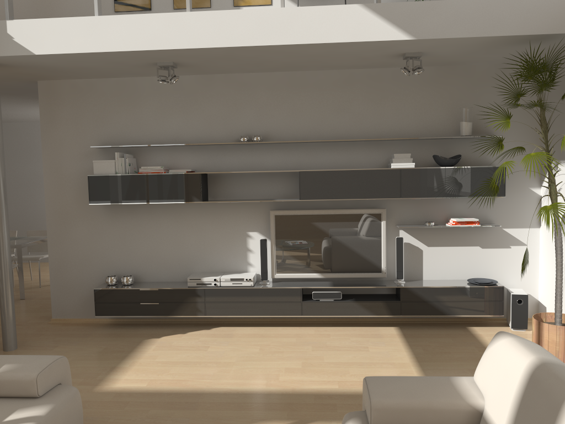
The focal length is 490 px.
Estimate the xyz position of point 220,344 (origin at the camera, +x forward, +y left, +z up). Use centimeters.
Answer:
(472, 60, -128)

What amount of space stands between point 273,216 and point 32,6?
3.46m

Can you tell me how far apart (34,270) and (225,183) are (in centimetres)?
529

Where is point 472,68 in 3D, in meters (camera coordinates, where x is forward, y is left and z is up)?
(5.03, -1.96, 1.48)

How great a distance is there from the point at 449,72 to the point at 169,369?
3.97 metres

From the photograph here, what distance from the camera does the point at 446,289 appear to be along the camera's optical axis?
494 centimetres

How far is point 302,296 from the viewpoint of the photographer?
5.05m

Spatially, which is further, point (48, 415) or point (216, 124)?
point (216, 124)

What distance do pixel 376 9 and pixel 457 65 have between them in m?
1.48

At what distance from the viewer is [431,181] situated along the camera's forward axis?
4862mm

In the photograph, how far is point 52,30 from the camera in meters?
4.19

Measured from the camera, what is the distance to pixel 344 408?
340 centimetres

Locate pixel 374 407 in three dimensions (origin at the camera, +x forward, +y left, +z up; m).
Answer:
(2.29, -0.43, -0.91)

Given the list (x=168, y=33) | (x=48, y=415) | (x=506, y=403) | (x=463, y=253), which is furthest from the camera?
(x=463, y=253)

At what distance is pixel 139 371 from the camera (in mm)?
4126

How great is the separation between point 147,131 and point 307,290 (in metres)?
2.45

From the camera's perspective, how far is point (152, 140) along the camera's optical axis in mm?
5320

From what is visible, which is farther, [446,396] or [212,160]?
[212,160]

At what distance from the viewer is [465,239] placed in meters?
5.18

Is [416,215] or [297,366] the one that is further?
[416,215]

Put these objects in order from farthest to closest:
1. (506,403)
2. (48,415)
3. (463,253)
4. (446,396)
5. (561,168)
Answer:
(463,253), (561,168), (48,415), (446,396), (506,403)

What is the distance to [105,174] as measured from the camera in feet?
16.7

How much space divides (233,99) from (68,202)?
2168mm
